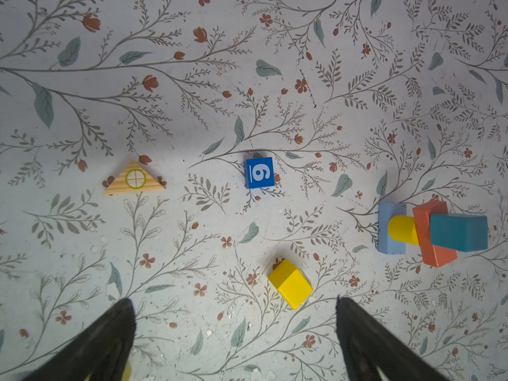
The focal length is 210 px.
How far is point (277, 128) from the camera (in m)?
0.253
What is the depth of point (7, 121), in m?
0.197
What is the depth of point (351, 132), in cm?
27.5
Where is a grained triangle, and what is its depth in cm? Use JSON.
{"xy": [133, 180], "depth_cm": 20.6}
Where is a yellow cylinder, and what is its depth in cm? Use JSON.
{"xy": [402, 226], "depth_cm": 25.1}
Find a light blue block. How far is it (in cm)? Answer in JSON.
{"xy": [459, 232], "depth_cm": 19.6}
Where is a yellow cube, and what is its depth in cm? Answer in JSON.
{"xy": [286, 278], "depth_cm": 22.2}
